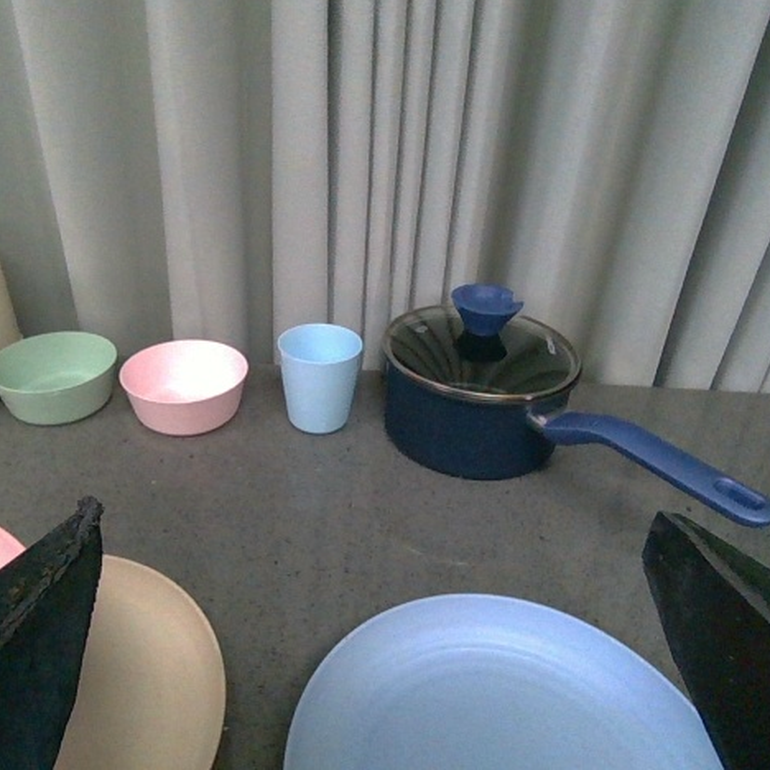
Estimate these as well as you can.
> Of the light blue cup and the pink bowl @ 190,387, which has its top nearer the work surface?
pink bowl
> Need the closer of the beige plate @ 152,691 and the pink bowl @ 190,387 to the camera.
beige plate
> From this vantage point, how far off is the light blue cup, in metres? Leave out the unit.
0.587
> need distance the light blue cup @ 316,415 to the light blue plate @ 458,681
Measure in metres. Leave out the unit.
0.268
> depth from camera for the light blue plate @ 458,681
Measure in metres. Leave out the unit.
0.376
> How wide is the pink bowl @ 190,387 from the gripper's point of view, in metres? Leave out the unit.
0.111
